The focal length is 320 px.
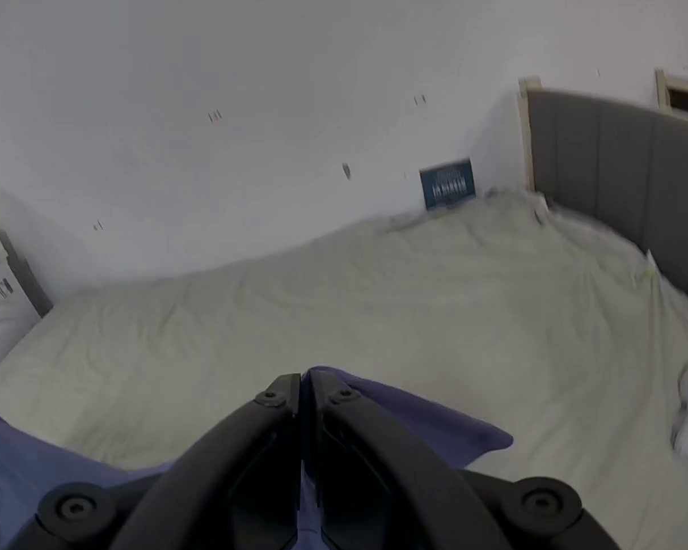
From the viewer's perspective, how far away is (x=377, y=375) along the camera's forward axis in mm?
515

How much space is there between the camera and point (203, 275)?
3.347 ft

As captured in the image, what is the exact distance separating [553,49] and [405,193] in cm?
74.8

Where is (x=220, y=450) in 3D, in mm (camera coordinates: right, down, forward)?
(-27, 42, 65)

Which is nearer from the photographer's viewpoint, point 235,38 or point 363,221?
point 235,38

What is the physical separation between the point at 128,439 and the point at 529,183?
126.7 centimetres

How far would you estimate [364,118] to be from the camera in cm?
88.1

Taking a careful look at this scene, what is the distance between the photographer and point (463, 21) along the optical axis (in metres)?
0.722

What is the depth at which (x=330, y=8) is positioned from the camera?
2.287ft

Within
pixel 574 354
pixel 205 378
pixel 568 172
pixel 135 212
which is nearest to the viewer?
pixel 574 354

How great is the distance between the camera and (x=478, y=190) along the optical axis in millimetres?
1012

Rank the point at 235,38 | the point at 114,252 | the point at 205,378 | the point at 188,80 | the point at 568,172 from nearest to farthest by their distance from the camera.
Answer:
1. the point at 205,378
2. the point at 568,172
3. the point at 235,38
4. the point at 188,80
5. the point at 114,252

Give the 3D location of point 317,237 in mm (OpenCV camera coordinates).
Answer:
(-88, -124, 1067)

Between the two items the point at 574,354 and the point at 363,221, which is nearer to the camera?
the point at 574,354

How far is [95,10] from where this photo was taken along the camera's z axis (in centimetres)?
58.3

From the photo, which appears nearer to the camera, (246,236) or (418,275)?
(418,275)

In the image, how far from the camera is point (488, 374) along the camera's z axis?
0.452 meters

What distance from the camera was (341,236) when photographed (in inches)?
38.93

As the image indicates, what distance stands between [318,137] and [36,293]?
1607 mm

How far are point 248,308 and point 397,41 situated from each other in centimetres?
85.4

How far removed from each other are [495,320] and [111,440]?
29.55 inches

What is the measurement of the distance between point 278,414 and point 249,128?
96.2 cm

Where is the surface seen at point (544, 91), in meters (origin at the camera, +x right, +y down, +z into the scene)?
(0.565, -0.475, 0.678)
